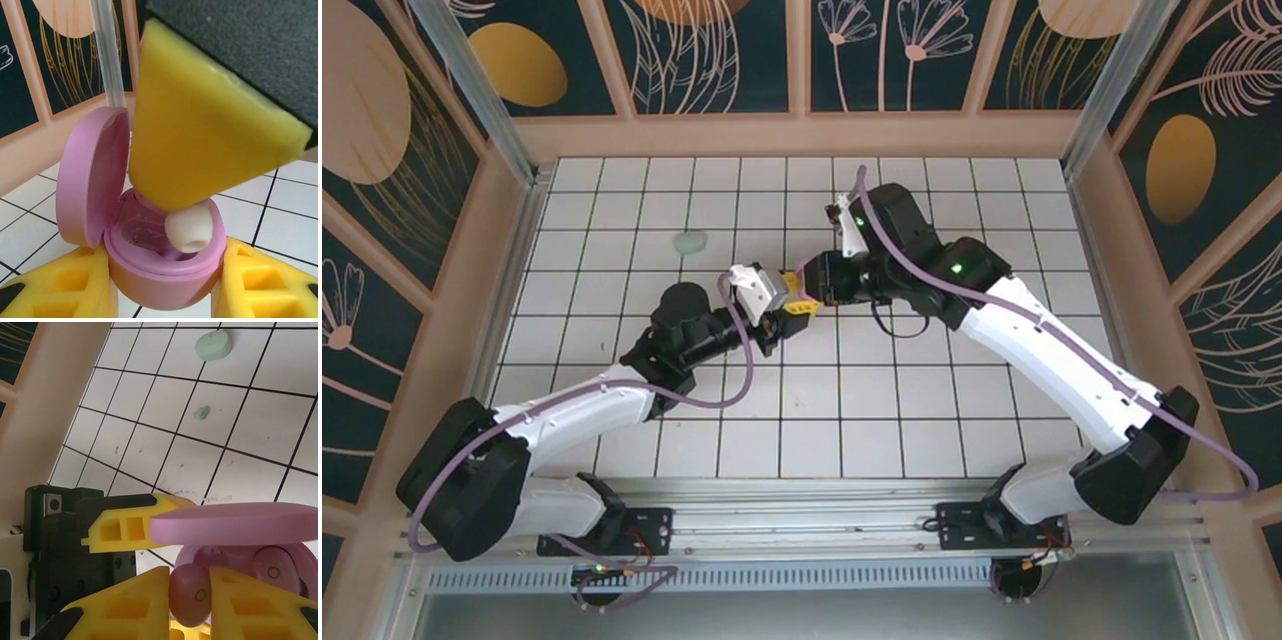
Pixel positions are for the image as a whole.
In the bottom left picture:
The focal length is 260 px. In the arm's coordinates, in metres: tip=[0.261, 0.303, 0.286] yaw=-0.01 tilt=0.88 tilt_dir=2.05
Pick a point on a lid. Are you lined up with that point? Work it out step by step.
Lid: at (238, 522)
Where the gripper would land if lowered vertically: (190, 580)
Offset right in the image ≈ 0.025 m
Offset up in the image ≈ 0.016 m
Image right, in the arm's axes = (cos(yaw), sin(yaw)) = (cos(-0.01), sin(-0.01)) = (1.000, -0.010)
Image up, in the arm's axes = (-sin(yaw), cos(yaw)) = (0.010, 1.000)
Move = offset right × image right + offset up × image up = 0.025 × (1.000, -0.010) + 0.016 × (0.010, 1.000) = (0.025, 0.016) m
Target = tip + move = (0.261, 0.303) + (0.025, 0.016) = (0.286, 0.319) m
Distance to move = √(0.025² + 0.016²) = 0.030 m
Lined up (within 0.02 m)? 0.030 ≥ 0.02, so no
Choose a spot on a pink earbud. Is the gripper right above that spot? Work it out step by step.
Pink earbud: at (191, 587)
Where the gripper would land if lowered vertically: (190, 580)
Offset right in the image ≈ 0.005 m
Offset up in the image ≈ -0.002 m
Image right, in the arm's axes = (cos(yaw), sin(yaw)) = (cos(-0.01), sin(-0.01)) = (1.000, -0.010)
Image up, in the arm's axes = (-sin(yaw), cos(yaw)) = (0.010, 1.000)
Move = offset right × image right + offset up × image up = 0.005 × (1.000, -0.010) + (-0.002) × (0.010, 1.000) = (0.005, -0.002) m
Target = tip + move = (0.261, 0.303) + (0.005, -0.002) = (0.266, 0.301) m
Distance to move = √(0.005² + (-0.002)²) = 0.005 m
Lined up (within 0.02 m)? 0.005 < 0.02, so yes
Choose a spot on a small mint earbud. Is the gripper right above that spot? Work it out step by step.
Small mint earbud: at (202, 412)
Where the gripper would land if lowered vertically: (190, 580)
Offset right in the image ≈ -0.114 m, after correcting for the viewing angle (in raw pixels, the point is right of the landing spot)
Offset up in the image ≈ 0.238 m
Image right, in the arm's axes = (cos(yaw), sin(yaw)) = (cos(-0.01), sin(-0.01)) = (1.000, -0.010)
Image up, in the arm's axes = (-sin(yaw), cos(yaw)) = (0.010, 1.000)
Move = offset right × image right + offset up × image up = -0.114 × (1.000, -0.010) + 0.238 × (0.010, 1.000) = (-0.112, 0.239) m
Target = tip + move = (0.261, 0.303) + (-0.112, 0.239) = (0.149, 0.542) m
Distance to move = √((-0.112)² + 0.239²) = 0.264 m
Lined up (within 0.02 m)? 0.264 ≥ 0.02, so no
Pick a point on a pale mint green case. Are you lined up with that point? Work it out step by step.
Pale mint green case: at (212, 345)
Where the gripper would land if lowered vertically: (190, 580)
Offset right in the image ≈ -0.082 m, after correcting for the viewing angle (in raw pixels, the point is right of the landing spot)
Offset up in the image ≈ 0.341 m
Image right, in the arm's axes = (cos(yaw), sin(yaw)) = (cos(-0.01), sin(-0.01)) = (1.000, -0.010)
Image up, in the arm's axes = (-sin(yaw), cos(yaw)) = (0.010, 1.000)
Move = offset right × image right + offset up × image up = -0.082 × (1.000, -0.010) + 0.341 × (0.010, 1.000) = (-0.079, 0.342) m
Target = tip + move = (0.261, 0.303) + (-0.079, 0.342) = (0.182, 0.645) m
Distance to move = √((-0.079)² + 0.342²) = 0.351 m
Lined up (within 0.02 m)? 0.351 ≥ 0.02, so no
